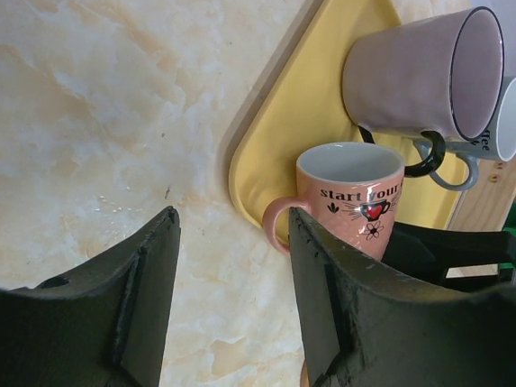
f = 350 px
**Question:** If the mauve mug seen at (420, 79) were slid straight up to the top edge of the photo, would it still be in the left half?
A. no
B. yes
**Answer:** A.

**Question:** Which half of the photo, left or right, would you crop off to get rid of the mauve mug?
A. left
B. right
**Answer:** B.

